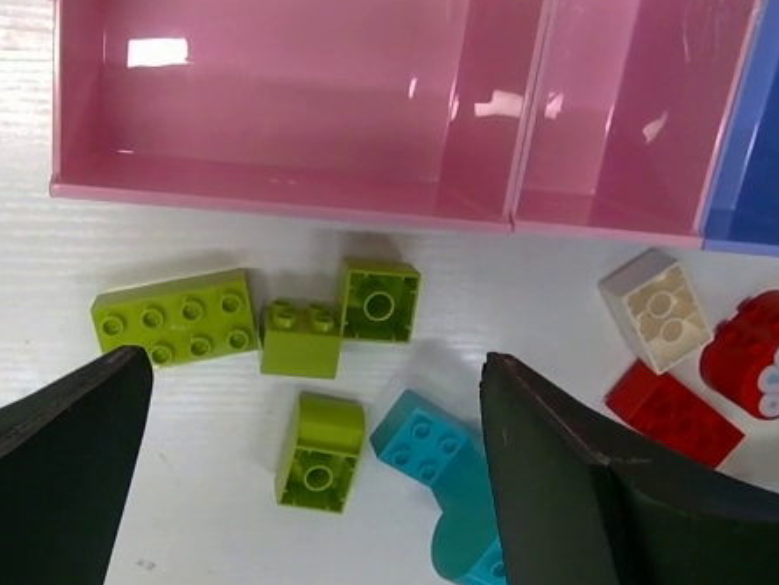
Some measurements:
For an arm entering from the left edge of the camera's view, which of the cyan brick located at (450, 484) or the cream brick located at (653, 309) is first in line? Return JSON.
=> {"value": "the cyan brick"}
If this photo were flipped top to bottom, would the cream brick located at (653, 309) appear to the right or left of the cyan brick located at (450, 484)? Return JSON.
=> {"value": "right"}
